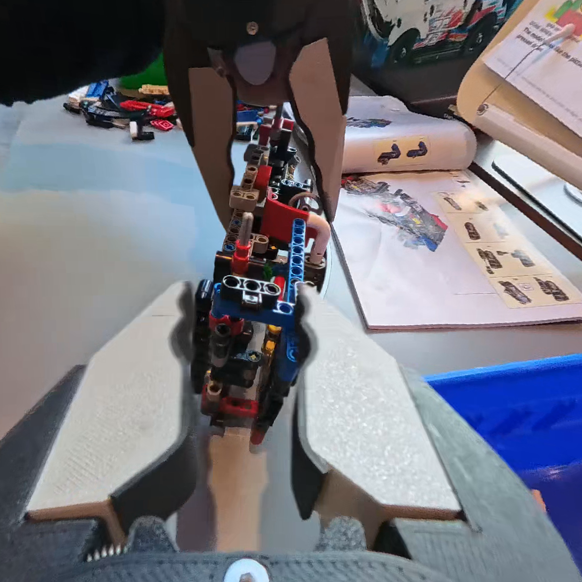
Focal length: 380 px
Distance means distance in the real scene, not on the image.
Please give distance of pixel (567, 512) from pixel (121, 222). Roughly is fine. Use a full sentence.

The real-world distance between pixel (567, 512) and pixel (121, 222) is approximately 41 cm.

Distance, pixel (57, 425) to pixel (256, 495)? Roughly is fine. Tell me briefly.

The distance separating pixel (57, 425) and pixel (256, 495) is roughly 16 cm.

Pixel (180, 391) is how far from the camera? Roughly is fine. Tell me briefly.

In camera coordinates, pixel (180, 391) has a depth of 8 cm.

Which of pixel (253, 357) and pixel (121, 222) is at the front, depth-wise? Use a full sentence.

Of pixel (121, 222) and pixel (253, 357), the one nearer the lens is pixel (253, 357).

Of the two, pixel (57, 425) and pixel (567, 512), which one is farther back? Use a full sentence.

Of pixel (57, 425) and pixel (567, 512), the one farther from the camera is pixel (567, 512).

